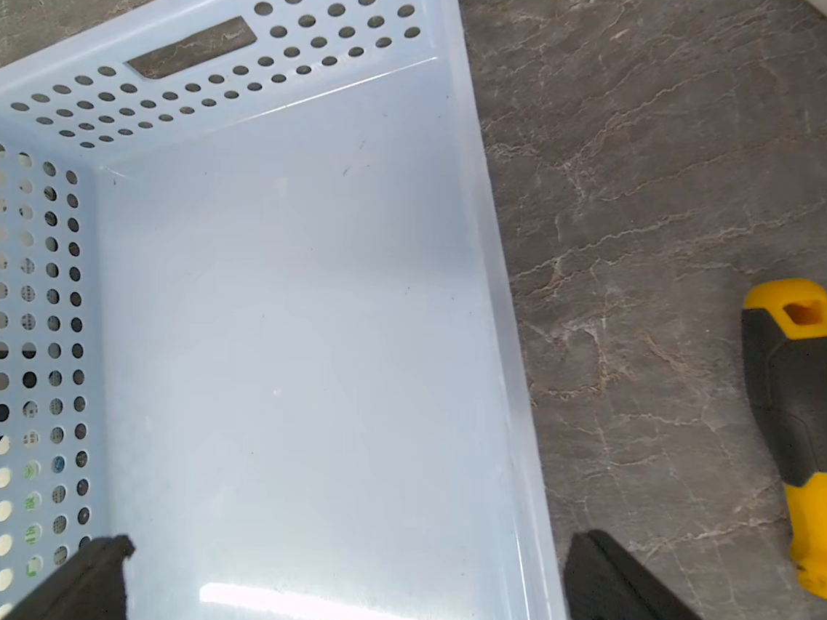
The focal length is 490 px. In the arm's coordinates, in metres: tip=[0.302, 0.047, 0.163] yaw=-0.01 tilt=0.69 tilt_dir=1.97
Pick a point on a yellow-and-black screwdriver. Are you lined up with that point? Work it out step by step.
Yellow-and-black screwdriver: pixel (806, 387)
Going straight down, the gripper lands at: (442, 460)
Offset right in the picture ≈ 0.134 m
Offset up in the picture ≈ 0.034 m
Picture right, in the arm's axes = (cos(yaw), sin(yaw)) = (cos(-0.01), sin(-0.01)) = (1.000, -0.010)
Picture up, in the arm's axes = (-sin(yaw), cos(yaw)) = (0.010, 1.000)
Move = offset right × picture right + offset up × picture up = 0.134 × (1.000, -0.010) + 0.034 × (0.010, 1.000) = (0.134, 0.033) m
New position = tip + move = (0.302, 0.047) + (0.134, 0.033) = (0.436, 0.080) m
Distance to move = √(0.134² + 0.033²) = 0.138 m
Lined up (within 0.02 m)? 0.138 ≥ 0.02, so no
